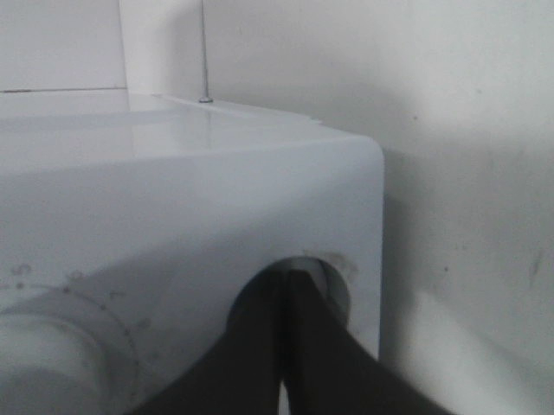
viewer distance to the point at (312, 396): 6 cm
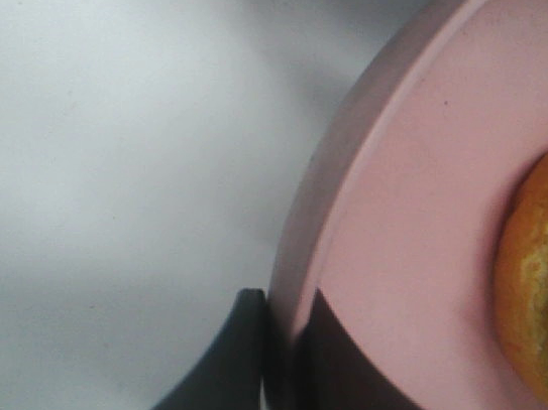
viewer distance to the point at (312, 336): 9 cm
